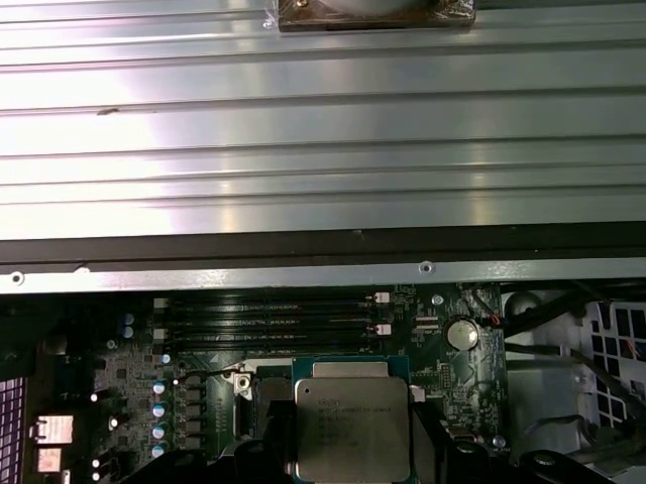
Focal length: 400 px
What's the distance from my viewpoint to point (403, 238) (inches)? 5.2 in
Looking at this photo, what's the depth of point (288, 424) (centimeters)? 12.3 cm
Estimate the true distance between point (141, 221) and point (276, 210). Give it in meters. 0.108 m
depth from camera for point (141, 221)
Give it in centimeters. 31.7 cm
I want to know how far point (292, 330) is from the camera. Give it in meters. 0.276 m
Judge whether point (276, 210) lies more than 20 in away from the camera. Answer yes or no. no
